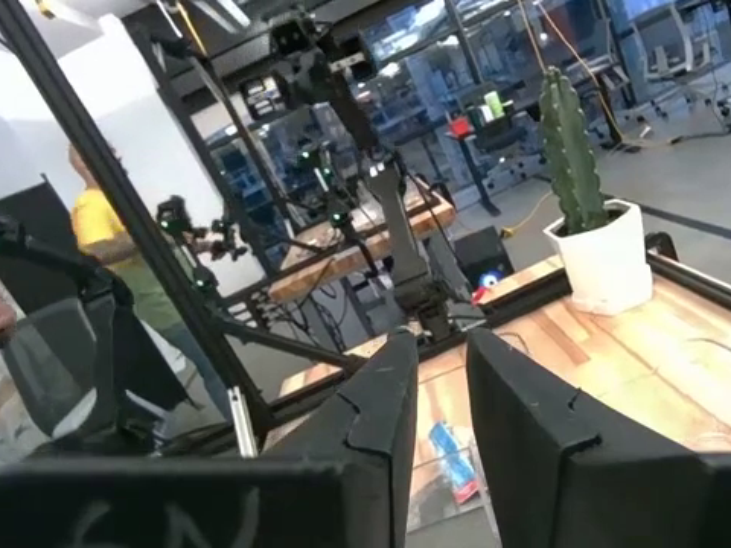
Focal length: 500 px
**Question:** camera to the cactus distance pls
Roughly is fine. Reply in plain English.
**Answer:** I'd say 705 mm.

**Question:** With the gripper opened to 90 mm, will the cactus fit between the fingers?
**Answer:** Yep

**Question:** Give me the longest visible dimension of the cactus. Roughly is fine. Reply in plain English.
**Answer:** It measures roughly 234 mm.

